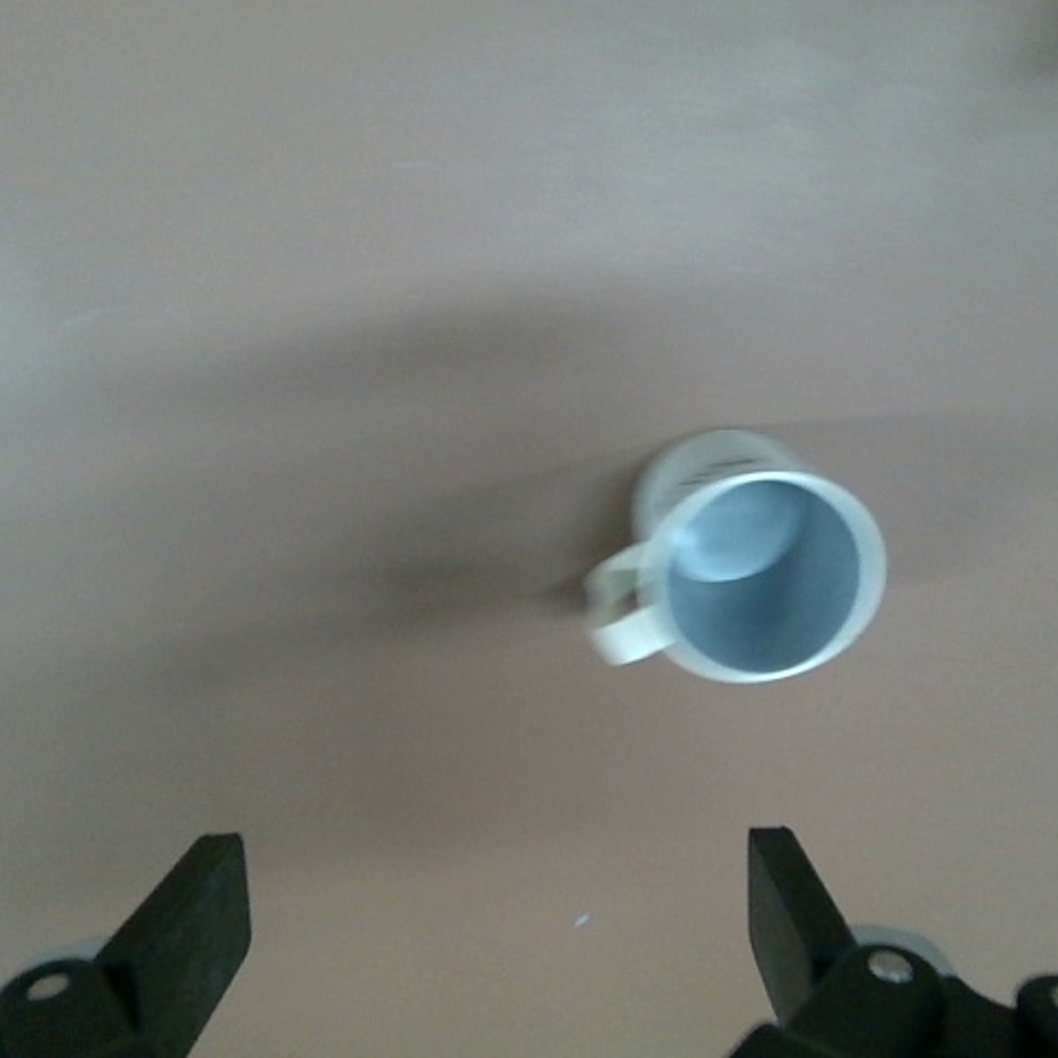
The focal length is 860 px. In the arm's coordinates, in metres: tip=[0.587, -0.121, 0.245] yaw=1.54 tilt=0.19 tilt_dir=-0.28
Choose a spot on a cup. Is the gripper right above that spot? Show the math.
Cup: pixel (750, 578)
Going straight down, the gripper lands at: (553, 499)
Error right in the picture ≈ 0.093 m
Error up in the picture ≈ -0.035 m
Picture right, in the arm's axes = (cos(yaw), sin(yaw)) = (cos(1.54), sin(1.54)) = (0.031, 1.000)
Picture up, in the arm's axes = (-sin(yaw), cos(yaw)) = (-1.000, 0.031)
Move = error right · picture right + error up · picture up = 0.093 · (0.031, 1.000) + (-0.035) · (-1.000, 0.031) = (0.038, 0.092) m
Goal = tip + move = (0.587, -0.121) + (0.038, 0.092) = (0.625, -0.029) m
Length of the move = √(0.038² + 0.092²) = 0.100 m
Lined up (within 0.02 m)? 0.100 ≥ 0.02, so no
